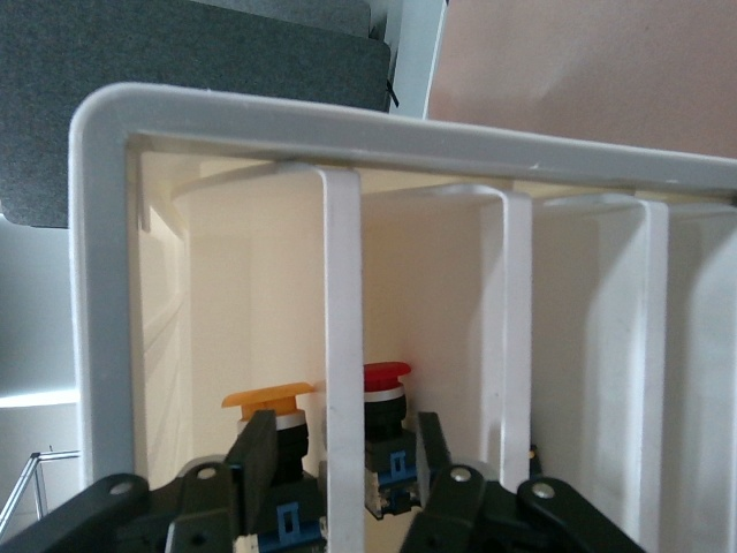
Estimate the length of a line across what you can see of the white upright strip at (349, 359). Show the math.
True size ≈ 1.2 cm
Edges: (325, 361), (363, 359)
Size in pixels = sqrt((363 - 325)^2 + (361 - 359)^2) = 38 px
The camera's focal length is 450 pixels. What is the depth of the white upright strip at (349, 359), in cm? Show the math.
Depth = focal length * true size / size in pixels = 450 * 1.2 / 38 = 14.2 cm
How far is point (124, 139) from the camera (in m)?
0.11
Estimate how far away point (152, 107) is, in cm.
11.0
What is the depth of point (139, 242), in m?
0.12
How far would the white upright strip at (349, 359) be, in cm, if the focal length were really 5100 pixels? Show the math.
Depth = focal length * true size / size in pixels = 5100 * 1.2 / 38 = 161.1 cm
